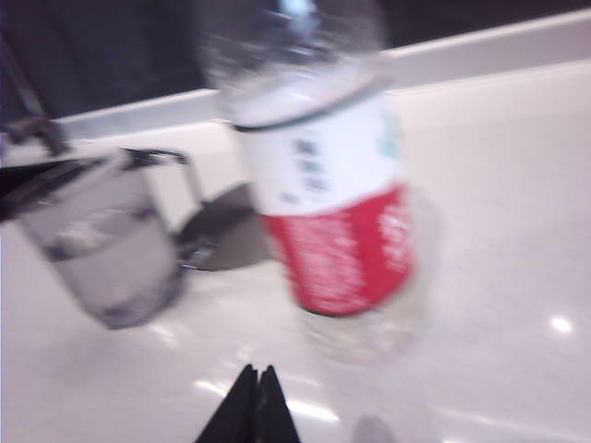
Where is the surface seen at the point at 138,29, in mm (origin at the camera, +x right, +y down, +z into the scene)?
(-279, -330, 729)

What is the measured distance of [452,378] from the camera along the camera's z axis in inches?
7.34

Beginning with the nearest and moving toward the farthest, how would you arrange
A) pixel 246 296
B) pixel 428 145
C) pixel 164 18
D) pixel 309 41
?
pixel 309 41
pixel 246 296
pixel 428 145
pixel 164 18

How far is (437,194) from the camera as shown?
1.070 feet

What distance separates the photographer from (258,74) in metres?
0.140

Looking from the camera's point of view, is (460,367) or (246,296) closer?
(460,367)

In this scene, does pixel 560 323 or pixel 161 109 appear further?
pixel 161 109

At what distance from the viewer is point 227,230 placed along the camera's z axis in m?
0.369

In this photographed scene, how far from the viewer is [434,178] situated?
1.143 feet

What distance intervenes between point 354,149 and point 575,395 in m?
0.131

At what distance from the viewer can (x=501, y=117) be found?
418 mm

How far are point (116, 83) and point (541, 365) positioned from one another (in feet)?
2.794

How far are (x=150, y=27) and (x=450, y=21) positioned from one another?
0.489m

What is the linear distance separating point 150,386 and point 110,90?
2.481 feet

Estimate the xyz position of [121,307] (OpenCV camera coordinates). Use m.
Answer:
(-0.118, 0.058, 0.277)

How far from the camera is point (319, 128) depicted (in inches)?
5.63

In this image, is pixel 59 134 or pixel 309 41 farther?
pixel 59 134

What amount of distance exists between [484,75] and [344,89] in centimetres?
45.9

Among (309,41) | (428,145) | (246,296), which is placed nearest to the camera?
(309,41)

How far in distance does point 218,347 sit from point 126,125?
0.714 metres

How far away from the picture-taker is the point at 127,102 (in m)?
0.833

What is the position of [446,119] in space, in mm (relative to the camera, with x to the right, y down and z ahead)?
(157, -108, 453)

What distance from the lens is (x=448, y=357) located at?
0.196 meters
